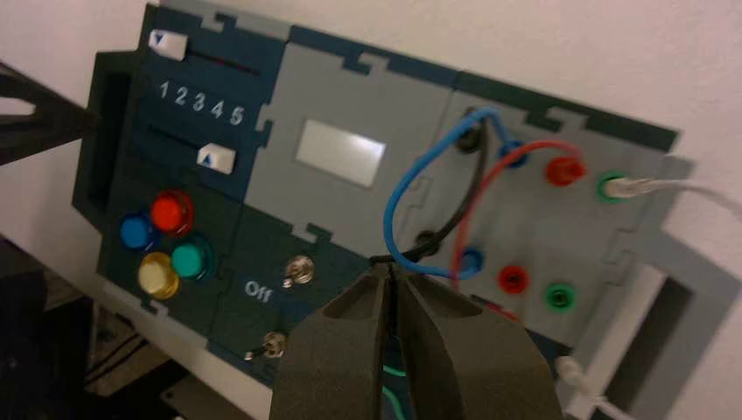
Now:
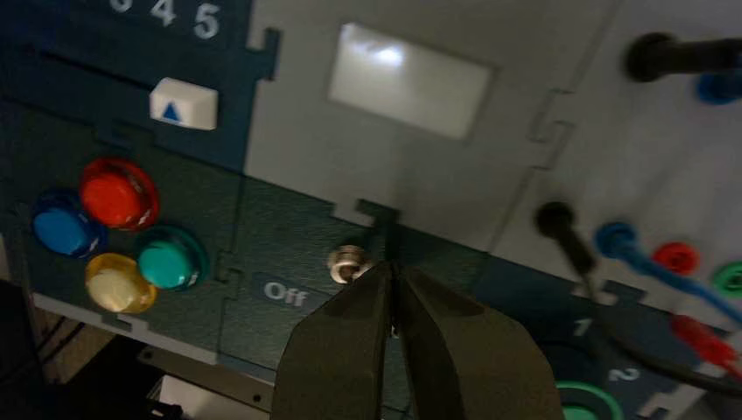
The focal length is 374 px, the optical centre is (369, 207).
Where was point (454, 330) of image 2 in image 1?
on the gripper
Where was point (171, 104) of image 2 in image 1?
[208, 155]
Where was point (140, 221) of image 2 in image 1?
[180, 230]
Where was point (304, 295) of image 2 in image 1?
[270, 292]
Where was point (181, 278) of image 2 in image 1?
[195, 270]
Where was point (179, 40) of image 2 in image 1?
[222, 125]
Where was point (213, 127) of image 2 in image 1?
[230, 172]
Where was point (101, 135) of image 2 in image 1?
[171, 175]
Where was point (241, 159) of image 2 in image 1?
[243, 193]
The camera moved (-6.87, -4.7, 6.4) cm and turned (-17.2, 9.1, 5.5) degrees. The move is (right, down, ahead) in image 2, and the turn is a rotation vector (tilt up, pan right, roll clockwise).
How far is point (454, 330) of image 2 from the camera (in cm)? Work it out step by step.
In image 1: it moves with the camera, so can't triangulate
Estimated depth ≈ 8.2 cm
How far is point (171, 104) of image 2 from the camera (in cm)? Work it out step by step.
In image 1: (208, 155)
Lens distortion: small
With the camera's turn undone = (208, 155) rotated by (17.2, -9.1, -5.5) degrees = (101, 43)
Shift in x = 101 − 171 = -70 px
Pixels from centre = 101 − 369 = -268 px
Depth = (focal length × move right − pixels from centre × move ahead) / shift = (374 × (-6.87) − (-268) × 6.4) / (-70) = (-2569.38 − (-1715.2)) / (-70) = -854.18 / (-70) = 12.2 cm
